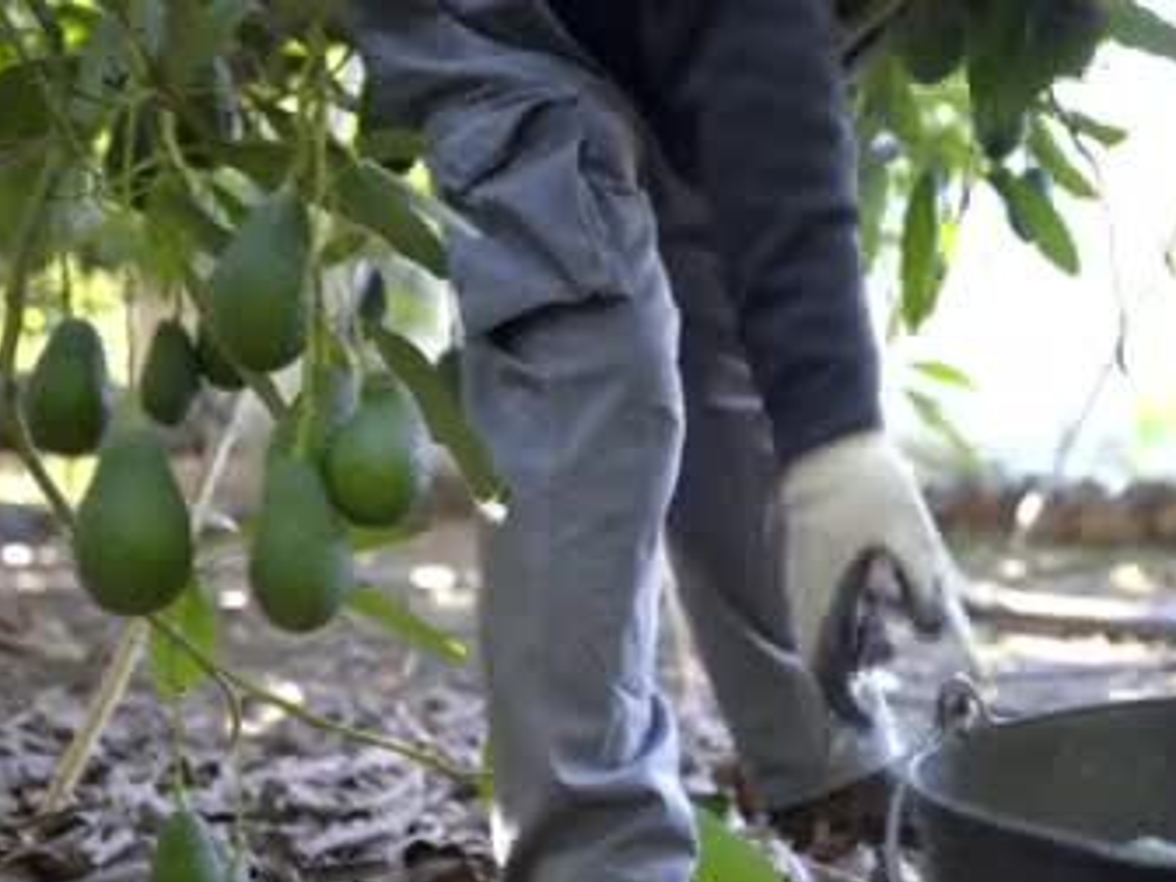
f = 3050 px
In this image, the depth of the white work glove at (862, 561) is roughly 1859 mm.
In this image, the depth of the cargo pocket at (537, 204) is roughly 1959 mm.
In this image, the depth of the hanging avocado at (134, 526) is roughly 1744 mm.
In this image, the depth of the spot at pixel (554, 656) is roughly 1977 mm.
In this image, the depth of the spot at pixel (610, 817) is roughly 1979 mm.
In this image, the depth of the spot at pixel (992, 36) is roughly 2208 mm.
